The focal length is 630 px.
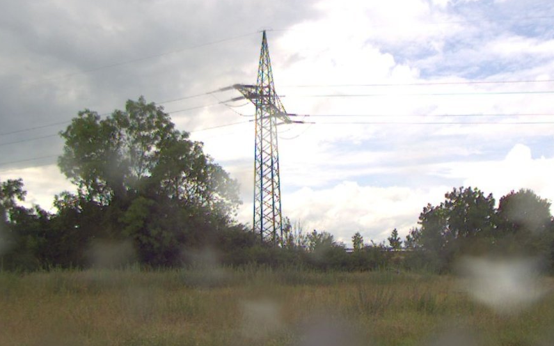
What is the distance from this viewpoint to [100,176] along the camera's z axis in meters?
43.2

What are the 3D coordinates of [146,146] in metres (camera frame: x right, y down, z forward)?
(-9.33, -1.78, 45.40)

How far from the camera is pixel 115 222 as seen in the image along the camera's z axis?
145 feet

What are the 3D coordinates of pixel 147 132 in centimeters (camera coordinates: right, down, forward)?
(-940, -278, 4611)

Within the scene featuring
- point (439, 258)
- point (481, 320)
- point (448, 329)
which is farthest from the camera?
point (439, 258)

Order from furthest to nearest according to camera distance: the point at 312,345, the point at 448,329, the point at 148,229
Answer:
the point at 148,229
the point at 448,329
the point at 312,345

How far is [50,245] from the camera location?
158 ft

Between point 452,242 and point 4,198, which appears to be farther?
point 452,242

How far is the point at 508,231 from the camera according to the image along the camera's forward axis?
245 ft

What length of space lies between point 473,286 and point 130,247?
29848mm

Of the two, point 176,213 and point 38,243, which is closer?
point 176,213

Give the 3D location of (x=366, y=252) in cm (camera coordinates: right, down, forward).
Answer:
(867, 746, 6056)

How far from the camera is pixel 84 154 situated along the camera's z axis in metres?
46.0

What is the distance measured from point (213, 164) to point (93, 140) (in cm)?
1047

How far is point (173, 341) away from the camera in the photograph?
9.86 metres

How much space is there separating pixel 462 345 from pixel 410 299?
6065mm

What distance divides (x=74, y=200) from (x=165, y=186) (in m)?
6.78

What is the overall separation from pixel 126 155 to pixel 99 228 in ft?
21.4

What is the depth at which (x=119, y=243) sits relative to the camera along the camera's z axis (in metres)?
43.6

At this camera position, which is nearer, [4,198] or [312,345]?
[312,345]

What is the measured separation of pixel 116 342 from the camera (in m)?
9.90

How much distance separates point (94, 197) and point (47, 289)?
2441cm

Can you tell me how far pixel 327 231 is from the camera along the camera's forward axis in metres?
63.1
